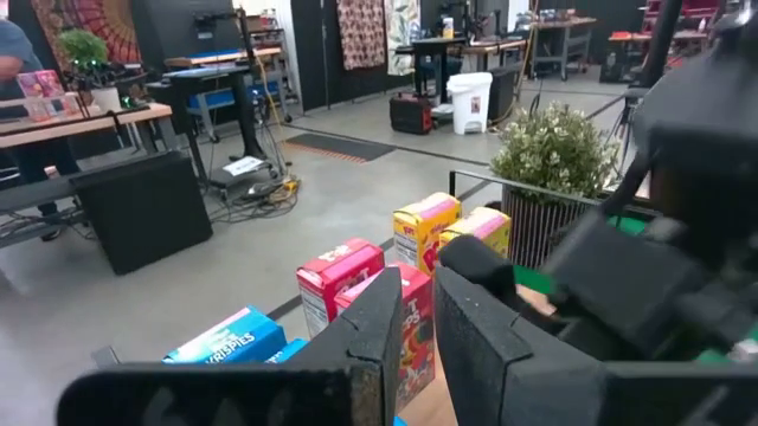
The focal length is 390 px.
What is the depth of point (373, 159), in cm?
365.7
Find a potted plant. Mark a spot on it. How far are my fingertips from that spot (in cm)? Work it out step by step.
Where the fingertips would meet: at (417, 283), depth ≈ 11.0 cm
Potted plant: at (85, 47), depth ≈ 226.4 cm
Ahead = object depth − fingertip depth = 226.4 − 11.0 = 215.4 cm
Right of the fingertips ≈ -178.0 cm
Down from the fingertips ≈ -102.6 cm
Straight-line distance = √(ahead² + right² + down²) = √(215.4² + (-178.0)² + (-102.6)²) = 297.7 cm
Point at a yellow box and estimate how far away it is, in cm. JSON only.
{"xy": [486, 224], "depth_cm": 38.4}
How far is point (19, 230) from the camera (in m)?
2.401
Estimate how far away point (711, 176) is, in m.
0.148
